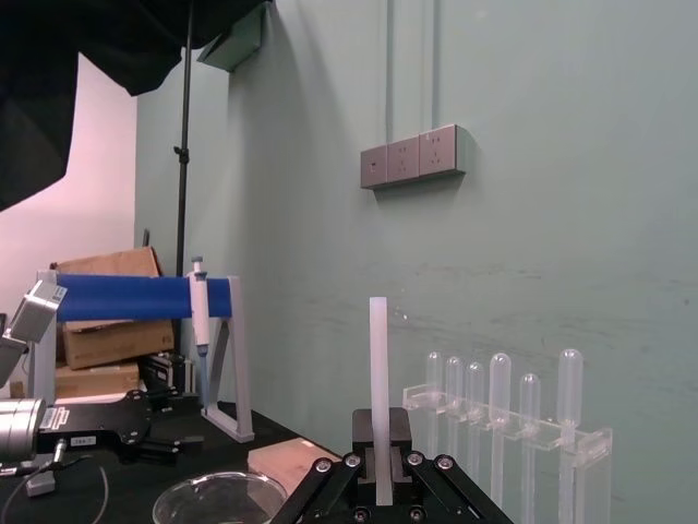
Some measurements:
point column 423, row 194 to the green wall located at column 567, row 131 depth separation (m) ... 0.21
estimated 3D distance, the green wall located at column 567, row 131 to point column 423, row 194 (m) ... 0.29
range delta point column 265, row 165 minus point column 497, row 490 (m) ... 1.06
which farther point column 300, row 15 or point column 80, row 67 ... point column 80, row 67
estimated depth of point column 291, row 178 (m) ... 1.26
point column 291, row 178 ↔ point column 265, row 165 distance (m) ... 0.17
